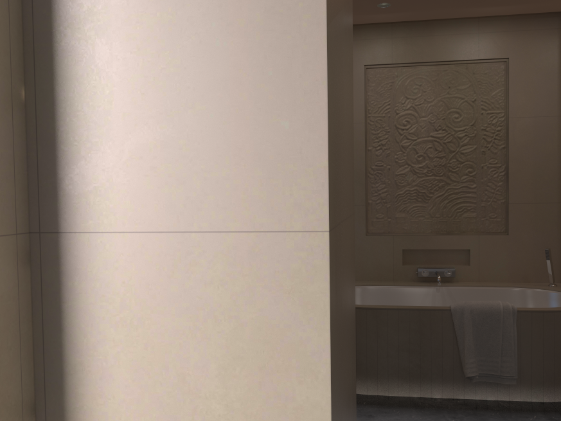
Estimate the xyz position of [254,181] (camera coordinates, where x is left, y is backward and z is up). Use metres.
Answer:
(0.04, -0.85, 0.04)

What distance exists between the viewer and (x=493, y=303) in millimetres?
3303

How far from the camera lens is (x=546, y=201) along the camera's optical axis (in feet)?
13.8

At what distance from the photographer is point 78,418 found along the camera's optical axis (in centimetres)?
91

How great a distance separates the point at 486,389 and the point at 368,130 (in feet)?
6.89

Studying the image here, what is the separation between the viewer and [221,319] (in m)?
0.86

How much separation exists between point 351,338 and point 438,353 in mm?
2173

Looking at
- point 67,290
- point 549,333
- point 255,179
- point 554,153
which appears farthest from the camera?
point 554,153

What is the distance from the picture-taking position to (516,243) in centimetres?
426

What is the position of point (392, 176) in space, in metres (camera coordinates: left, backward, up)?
(-0.87, -4.44, 0.27)

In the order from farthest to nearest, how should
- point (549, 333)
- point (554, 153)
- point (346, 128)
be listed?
1. point (554, 153)
2. point (549, 333)
3. point (346, 128)

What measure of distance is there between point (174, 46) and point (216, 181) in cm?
21

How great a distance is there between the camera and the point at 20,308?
89 centimetres

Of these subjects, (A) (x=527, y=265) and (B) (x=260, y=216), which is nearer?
(B) (x=260, y=216)

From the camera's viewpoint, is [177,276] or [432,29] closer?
[177,276]

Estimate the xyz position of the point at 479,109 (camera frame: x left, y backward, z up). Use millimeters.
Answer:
(-1512, -4312, 765)

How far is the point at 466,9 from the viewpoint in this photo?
3970 millimetres

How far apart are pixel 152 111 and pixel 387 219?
3.73 m

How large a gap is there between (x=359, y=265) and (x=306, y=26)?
12.3 ft

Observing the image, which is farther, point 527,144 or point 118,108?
point 527,144

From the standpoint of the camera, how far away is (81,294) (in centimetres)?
90

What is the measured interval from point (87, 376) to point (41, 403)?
0.09 m

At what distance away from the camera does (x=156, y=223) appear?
0.88 metres
